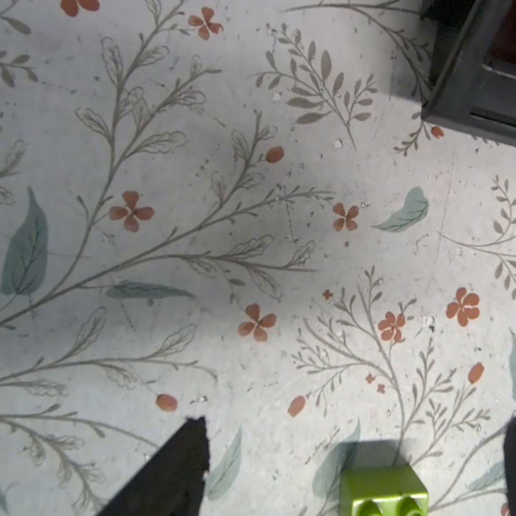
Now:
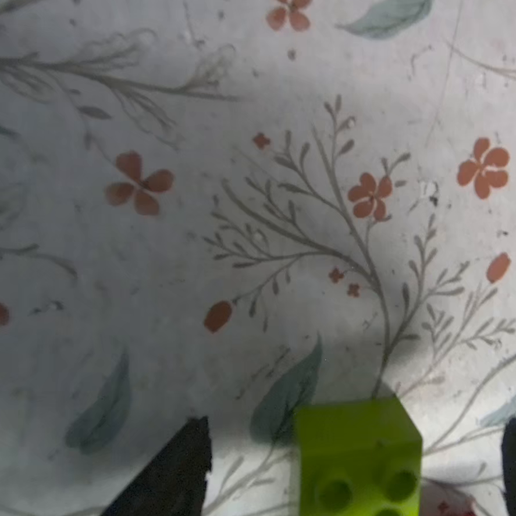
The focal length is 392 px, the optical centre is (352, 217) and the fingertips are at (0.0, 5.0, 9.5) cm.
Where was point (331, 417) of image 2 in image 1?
[366, 477]
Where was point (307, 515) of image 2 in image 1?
out of view
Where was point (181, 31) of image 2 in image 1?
[286, 234]
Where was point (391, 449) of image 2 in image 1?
[408, 497]
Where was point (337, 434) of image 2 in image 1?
[371, 488]
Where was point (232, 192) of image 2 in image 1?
[309, 326]
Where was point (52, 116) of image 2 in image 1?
[214, 285]
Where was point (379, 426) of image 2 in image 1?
[399, 484]
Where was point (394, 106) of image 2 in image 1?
[406, 270]
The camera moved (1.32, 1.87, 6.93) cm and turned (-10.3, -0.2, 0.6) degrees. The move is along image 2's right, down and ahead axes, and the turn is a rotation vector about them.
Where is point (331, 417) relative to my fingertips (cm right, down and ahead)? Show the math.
Match in image 1: (366, 477)
Lens distortion: small
With the camera's turn undone = (366, 477) rotated by (10.3, 0.2, -0.6) degrees = (368, 385)
Parallax in x = 368 - 331 = 37 px
Pixels from centre = 368 - 352 = 16 px
Depth = (focal length * move right - pixels from centre * move ahead) / parallax = (392 * 1.32 - 16 * 6.93) / 37 = (517.44 - 110.88) / 37 = 406.56 / 37 = 11.0 cm
Right of the camera ~ -0.6 cm
Down from the camera ~ 5.2 cm
From the fingertips = (right, down, depth) - fingertips = (-0.6, 5.2, 11.0) - (0.0, 5.0, 9.5) = (-0.6, 0.2, 1.5) cm
Is that point where the fingertips would close? maybe
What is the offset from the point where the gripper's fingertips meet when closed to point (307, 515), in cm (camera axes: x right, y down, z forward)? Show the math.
Match in image 1: out of view, so can't triangulate
Depth by eye ~ 9.3 cm
Right of the camera ~ -1.1 cm
Down from the camera ~ 6.6 cm
From the fingertips = (right, down, depth) - fingertips = (-1.1, 6.6, 9.3) - (0.0, 5.0, 9.5) = (-1.1, 1.6, -0.2) cm
Is that point where the fingertips would close? maybe
